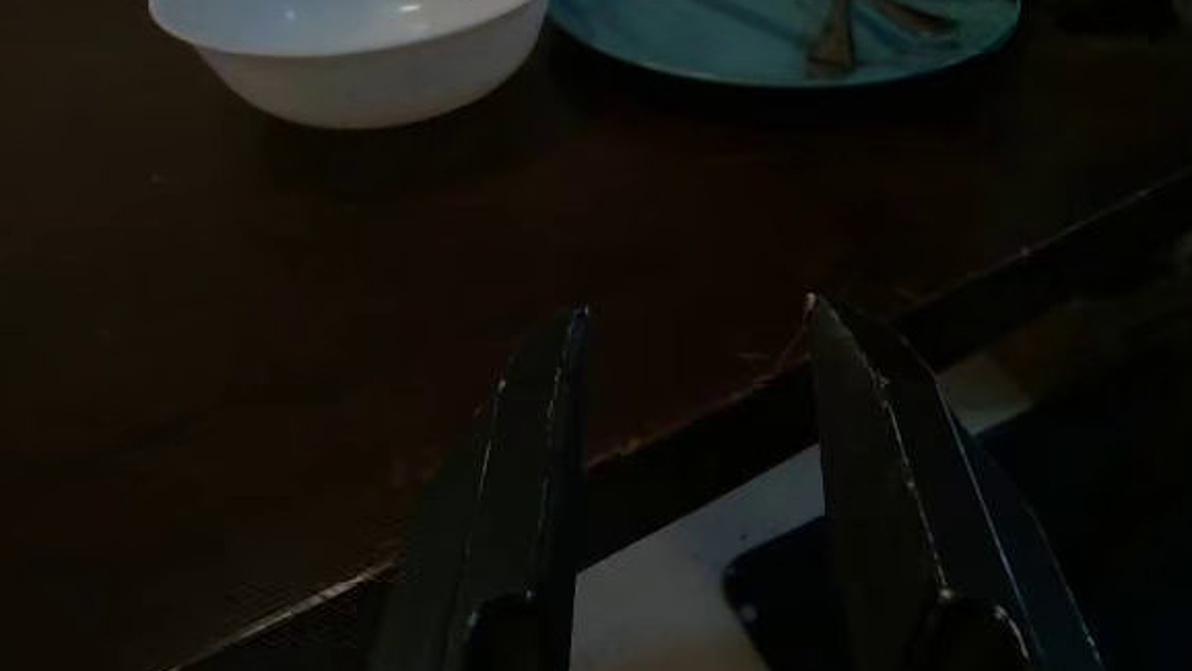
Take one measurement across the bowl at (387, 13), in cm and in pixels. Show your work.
True size: about 13.1 cm
Edge pixels: (151, 13), (543, 13)
Apparent size = 543 - 151 = 392 px
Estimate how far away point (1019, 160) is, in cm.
28.3
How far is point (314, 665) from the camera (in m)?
0.17
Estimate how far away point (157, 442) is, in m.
0.20
